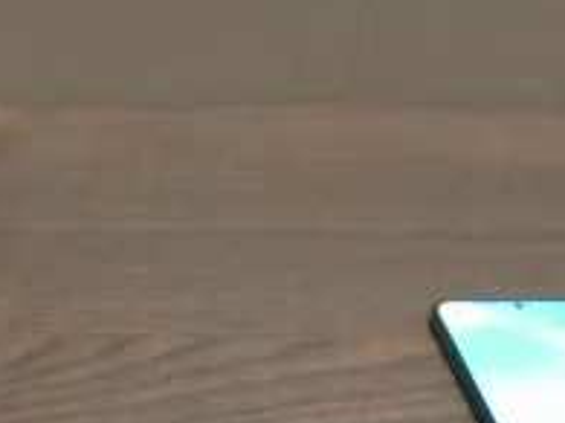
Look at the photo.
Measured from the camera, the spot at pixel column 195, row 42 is 23.9 in away.
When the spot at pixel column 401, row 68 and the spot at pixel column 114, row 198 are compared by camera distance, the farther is the spot at pixel column 401, row 68.
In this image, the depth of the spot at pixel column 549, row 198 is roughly 21.4 in.
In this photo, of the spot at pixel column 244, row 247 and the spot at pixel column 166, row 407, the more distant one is the spot at pixel column 244, row 247.
